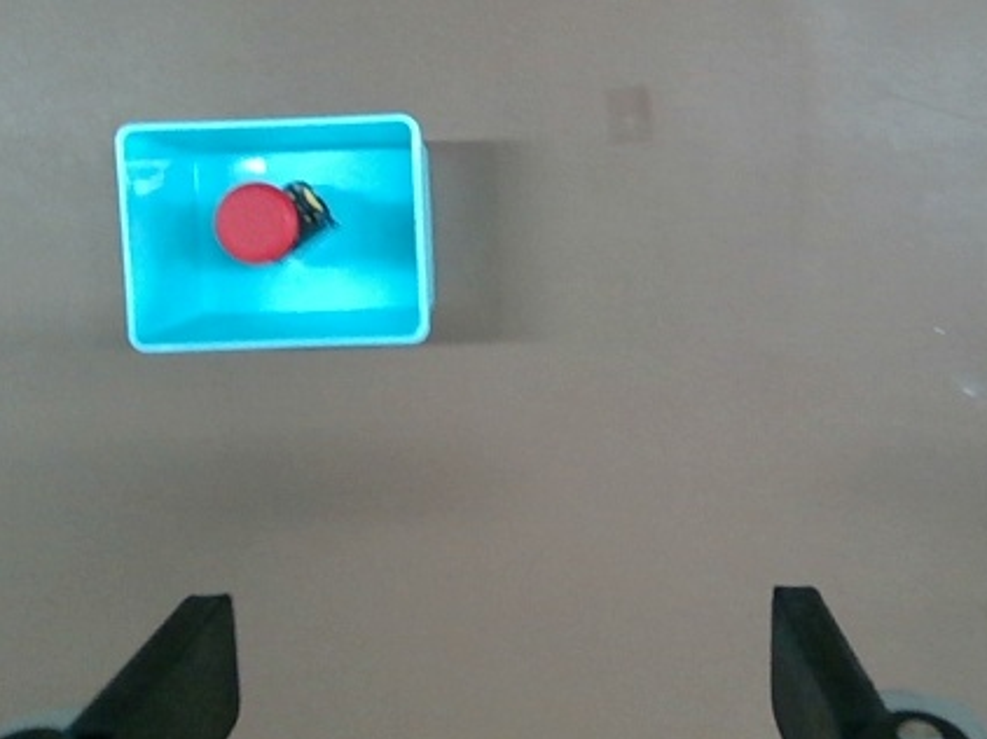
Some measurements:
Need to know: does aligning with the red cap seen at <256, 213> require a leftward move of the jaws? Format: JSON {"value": true}
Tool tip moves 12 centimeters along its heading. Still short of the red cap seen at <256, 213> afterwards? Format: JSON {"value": true}
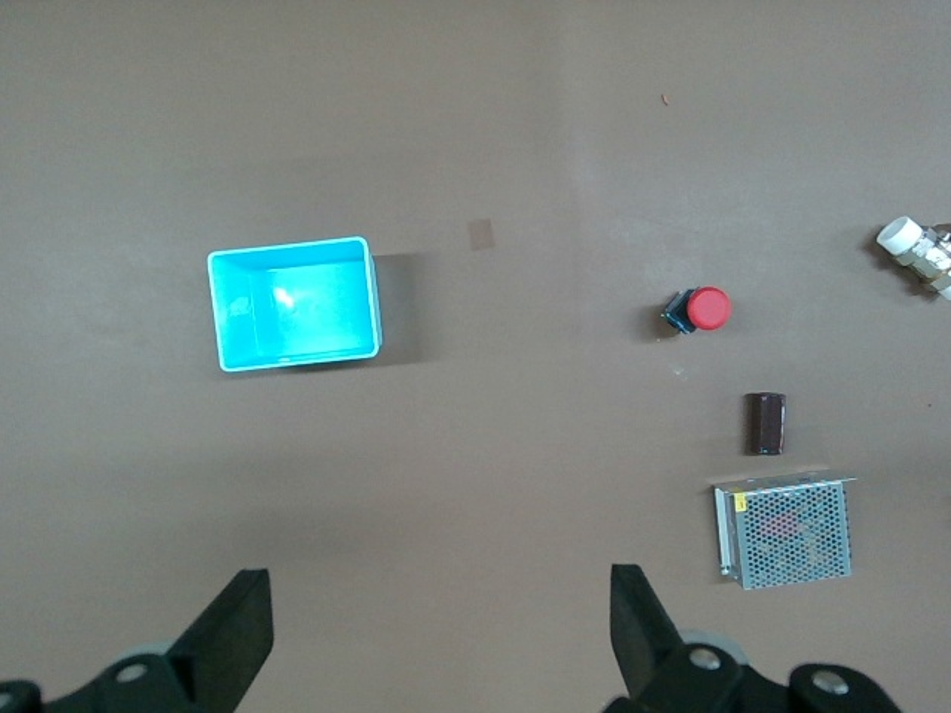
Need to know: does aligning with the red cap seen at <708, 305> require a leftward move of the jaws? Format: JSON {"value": false}
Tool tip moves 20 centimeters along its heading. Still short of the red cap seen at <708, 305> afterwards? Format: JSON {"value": true}
